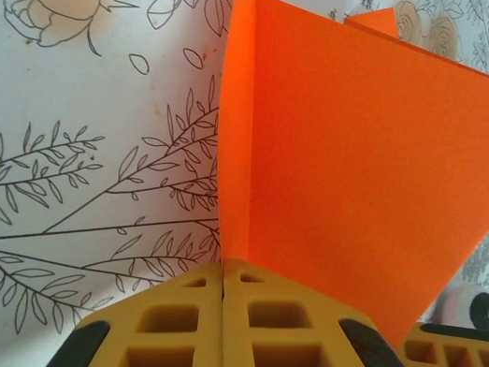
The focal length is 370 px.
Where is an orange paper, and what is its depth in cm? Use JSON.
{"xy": [367, 165], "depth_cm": 9.8}
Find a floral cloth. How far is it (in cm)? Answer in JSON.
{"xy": [73, 34], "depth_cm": 7.9}
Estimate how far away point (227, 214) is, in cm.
10.0
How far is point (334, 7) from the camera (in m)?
0.129
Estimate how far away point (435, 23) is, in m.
0.178
